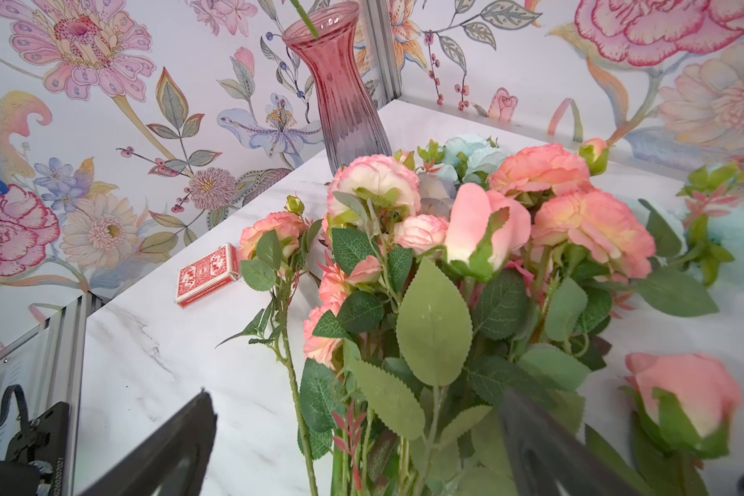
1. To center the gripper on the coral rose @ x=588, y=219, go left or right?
right
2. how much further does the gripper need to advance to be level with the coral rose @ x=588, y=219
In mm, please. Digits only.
126
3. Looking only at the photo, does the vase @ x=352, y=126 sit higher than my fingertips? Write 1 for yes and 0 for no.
1
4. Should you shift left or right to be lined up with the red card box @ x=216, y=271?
left
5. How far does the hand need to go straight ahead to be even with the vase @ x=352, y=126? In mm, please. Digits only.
361
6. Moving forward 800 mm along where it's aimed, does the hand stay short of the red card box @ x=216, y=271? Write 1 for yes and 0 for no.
0
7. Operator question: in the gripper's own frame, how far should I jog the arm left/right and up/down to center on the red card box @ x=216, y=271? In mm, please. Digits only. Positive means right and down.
[-211, 133]
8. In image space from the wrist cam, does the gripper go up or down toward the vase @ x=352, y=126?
up
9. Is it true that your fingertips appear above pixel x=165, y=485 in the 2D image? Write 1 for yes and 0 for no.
1
